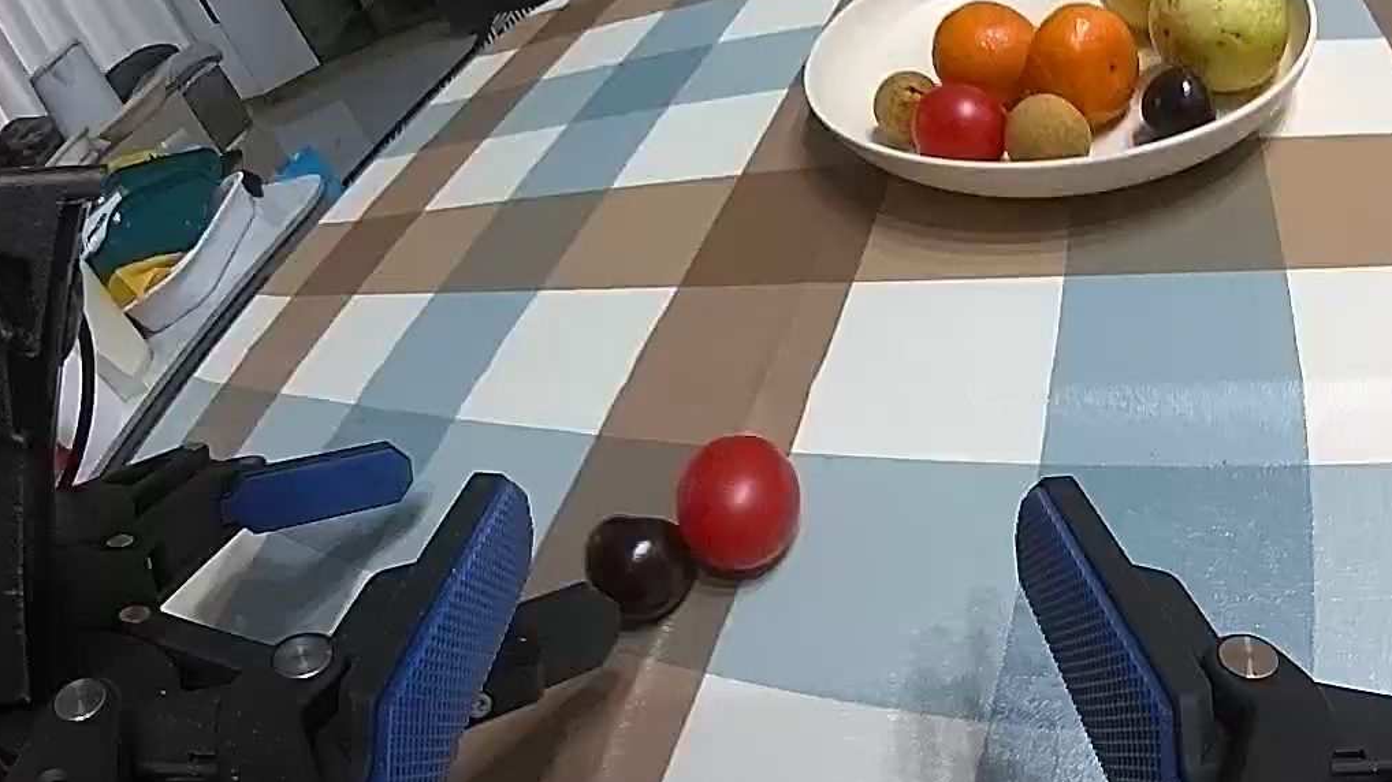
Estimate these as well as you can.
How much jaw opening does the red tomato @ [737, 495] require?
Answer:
approximately 28 mm
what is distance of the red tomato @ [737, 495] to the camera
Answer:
approximately 179 mm
